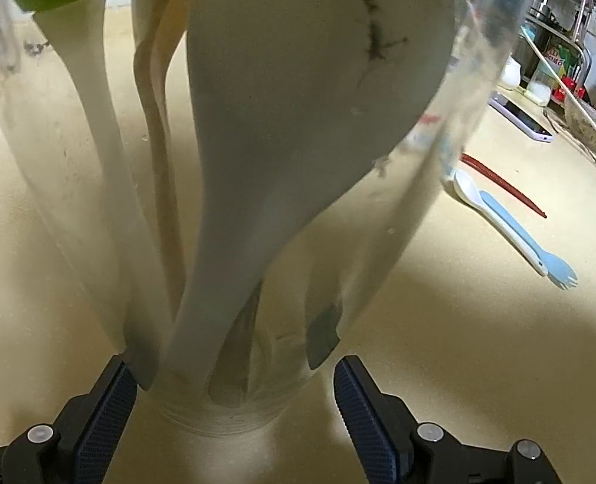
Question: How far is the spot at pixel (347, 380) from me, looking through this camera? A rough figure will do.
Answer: 101 mm

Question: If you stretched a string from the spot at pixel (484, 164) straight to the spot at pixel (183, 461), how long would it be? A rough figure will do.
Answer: 323 mm

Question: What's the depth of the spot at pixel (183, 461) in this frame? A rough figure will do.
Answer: 101 mm

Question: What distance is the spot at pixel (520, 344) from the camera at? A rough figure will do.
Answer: 161 mm

